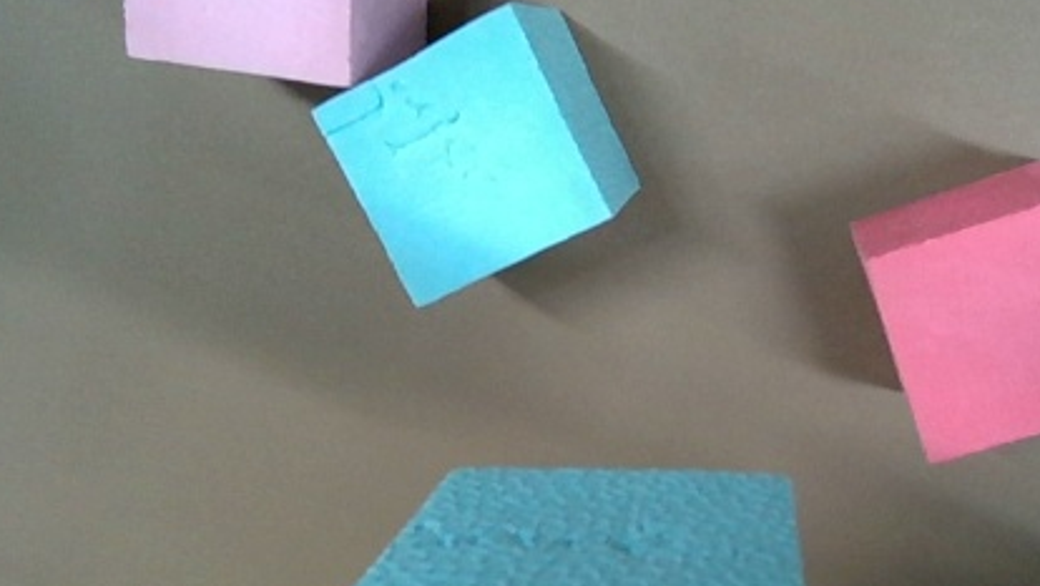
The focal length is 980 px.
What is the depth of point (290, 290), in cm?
33.4
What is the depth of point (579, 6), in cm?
29.3
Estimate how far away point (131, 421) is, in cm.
35.9
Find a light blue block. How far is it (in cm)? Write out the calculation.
Location: (483, 154)
Endpoints: (429, 49), (531, 253)
Span in the image = √((531 − 429)² + (253 − 49)²) = 228 px
Actual span ≈ 5.7 cm
Distance = focal length × actual span / span in the image = 980 × 5.7 / 228 = 24.5 cm
